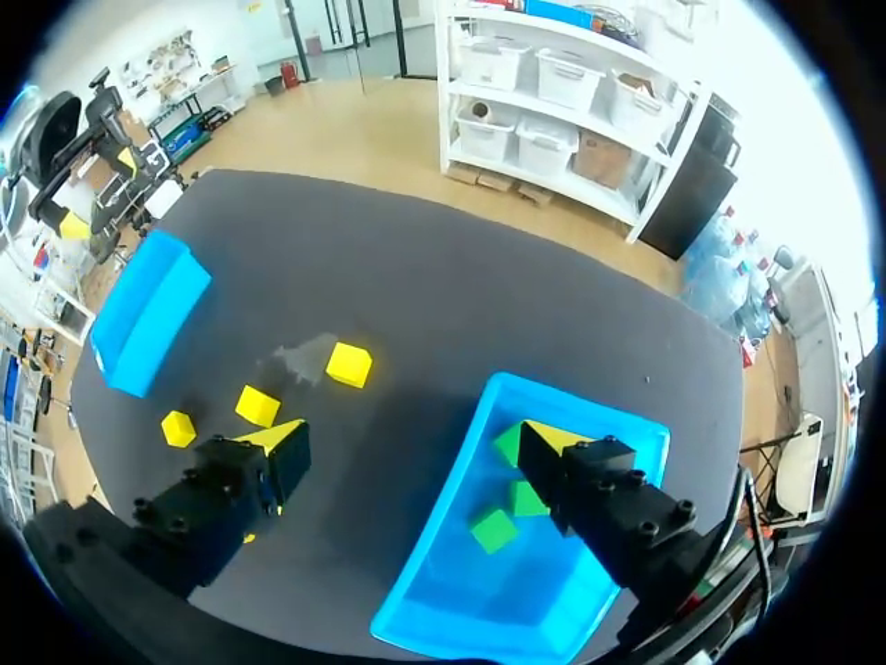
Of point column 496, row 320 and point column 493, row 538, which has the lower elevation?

point column 496, row 320

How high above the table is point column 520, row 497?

approx. 39 millimeters

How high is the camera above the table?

approx. 268 millimeters

